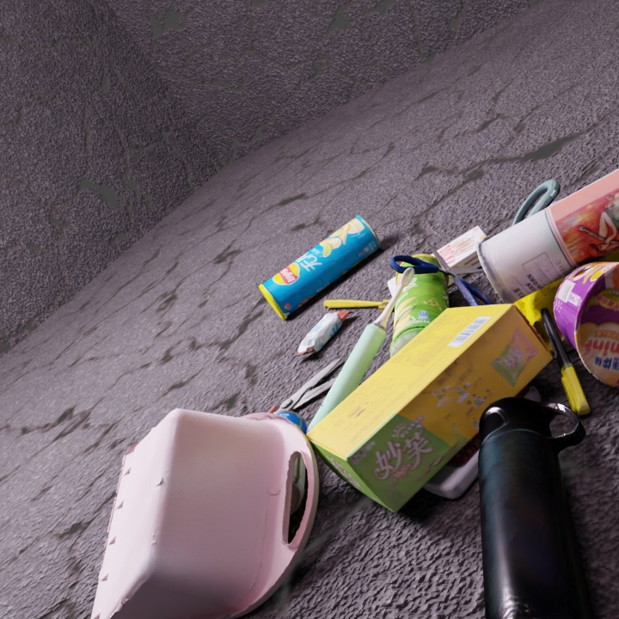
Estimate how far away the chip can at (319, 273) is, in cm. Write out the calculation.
Edges: (269, 304), (370, 227)
True size across the view ≈ 21.6 cm
Size in the image = √((370 − 269)² + (304 − 227)²) = 127 px
Focal length ≈ 790 px
Distance from the camera = focal length × true size / size in the image = 790 × 21.6 / 127 = 134.4 cm
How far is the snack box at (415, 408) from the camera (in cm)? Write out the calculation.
Edges: (342, 478), (522, 314)
True size across the view ≈ 23.4 cm
Size in the image = √((522 − 342)² + (478 − 314)²) = 244 px
Distance from the camera = focal length × true size / size in the image = 790 × 23.4 / 244 = 75.8 cm
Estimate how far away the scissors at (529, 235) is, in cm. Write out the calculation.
Edges: (480, 264), (559, 186)
True size across the view ≈ 13.8 cm
Size in the image = √((559 − 480)² + (264 − 186)²) = 111 px
Distance from the camera = focal length × true size / size in the image = 790 × 13.8 / 111 = 98.2 cm
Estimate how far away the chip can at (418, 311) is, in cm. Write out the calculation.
Edges: (424, 253), (390, 356)
True size across the view ≈ 13.2 cm
Size in the image = √((424 − 390)² + (356 − 253)²) = 108 px
Distance from the camera = focal length × true size / size in the image = 790 × 13.2 / 108 = 96.6 cm
